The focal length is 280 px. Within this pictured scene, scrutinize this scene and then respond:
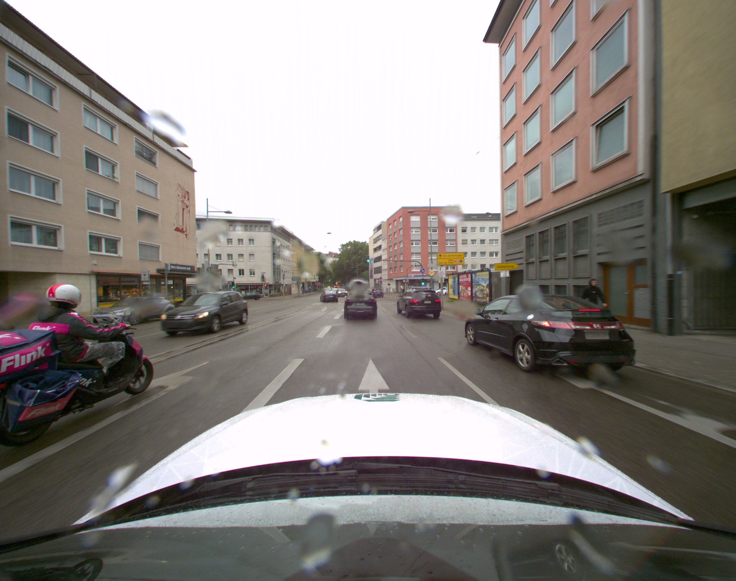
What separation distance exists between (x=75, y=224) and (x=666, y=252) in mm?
29594

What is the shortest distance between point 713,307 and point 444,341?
7716mm

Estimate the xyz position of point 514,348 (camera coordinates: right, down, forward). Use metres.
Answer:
(2.92, 1.22, 5.70)

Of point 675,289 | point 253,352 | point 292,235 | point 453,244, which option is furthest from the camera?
point 292,235

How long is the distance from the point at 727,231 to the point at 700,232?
2.62ft

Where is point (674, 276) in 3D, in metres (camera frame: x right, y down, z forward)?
(8.72, -0.36, 7.96)

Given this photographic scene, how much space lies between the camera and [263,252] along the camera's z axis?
55.2 m

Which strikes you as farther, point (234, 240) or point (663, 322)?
point (234, 240)

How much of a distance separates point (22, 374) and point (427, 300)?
45.6ft

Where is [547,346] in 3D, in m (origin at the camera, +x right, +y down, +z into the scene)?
(2.88, 0.94, 4.56)

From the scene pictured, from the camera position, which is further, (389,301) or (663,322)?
(389,301)

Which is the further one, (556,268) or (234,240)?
(234,240)

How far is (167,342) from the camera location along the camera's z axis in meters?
8.93

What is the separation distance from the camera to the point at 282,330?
441 inches

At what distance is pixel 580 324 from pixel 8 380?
276 inches

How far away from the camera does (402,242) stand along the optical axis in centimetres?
6195

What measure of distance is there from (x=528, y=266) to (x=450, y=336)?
939cm

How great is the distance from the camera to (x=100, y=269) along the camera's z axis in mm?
19330

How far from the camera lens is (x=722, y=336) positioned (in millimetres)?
7394

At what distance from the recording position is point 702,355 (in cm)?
594

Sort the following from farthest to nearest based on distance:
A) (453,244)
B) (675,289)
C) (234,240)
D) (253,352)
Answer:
(453,244), (234,240), (675,289), (253,352)

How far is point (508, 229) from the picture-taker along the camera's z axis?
1737cm

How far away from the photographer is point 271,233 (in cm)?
5613
